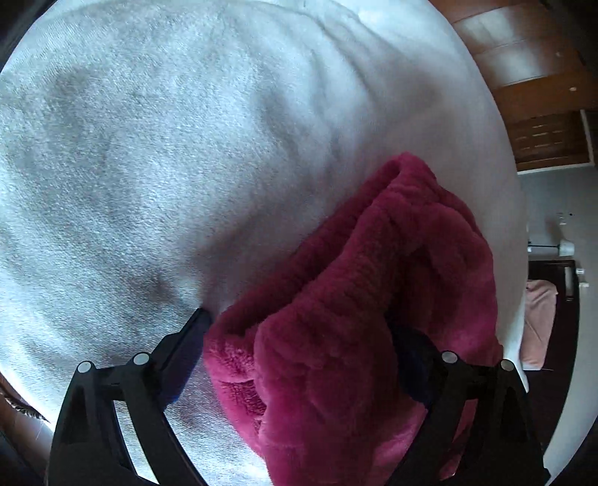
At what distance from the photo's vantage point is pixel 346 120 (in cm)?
13.1

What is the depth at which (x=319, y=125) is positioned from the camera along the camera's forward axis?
0.125m
